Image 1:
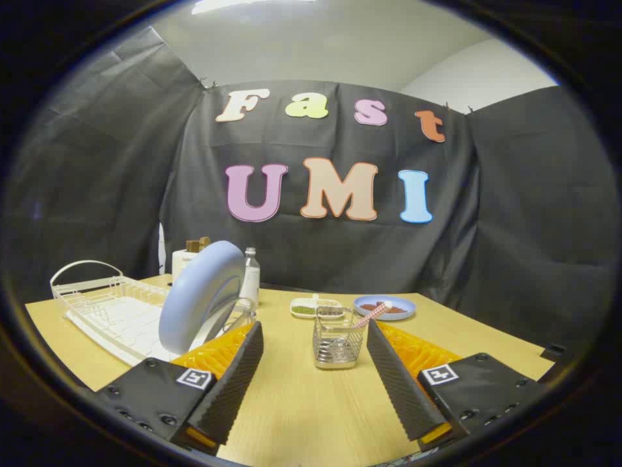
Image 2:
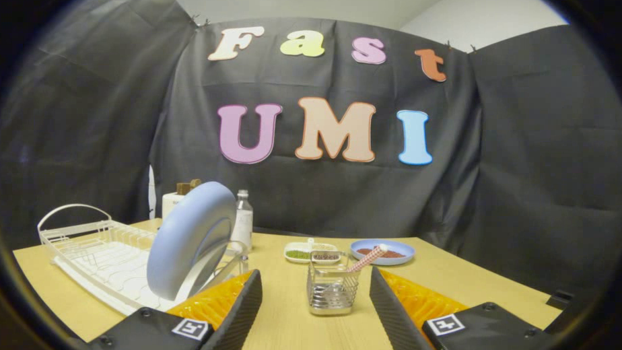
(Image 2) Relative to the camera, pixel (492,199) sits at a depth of 805 mm.
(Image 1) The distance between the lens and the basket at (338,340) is 289 mm.
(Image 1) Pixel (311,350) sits 356 mm from the camera.
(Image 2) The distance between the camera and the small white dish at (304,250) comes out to 616 mm.
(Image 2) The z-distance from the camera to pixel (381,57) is 980 mm.
